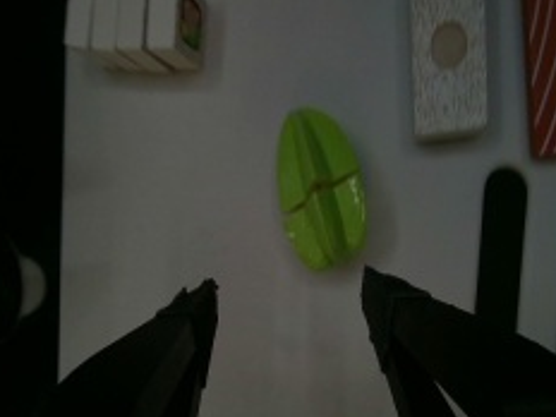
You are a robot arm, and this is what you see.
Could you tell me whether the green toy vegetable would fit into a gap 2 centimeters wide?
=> No
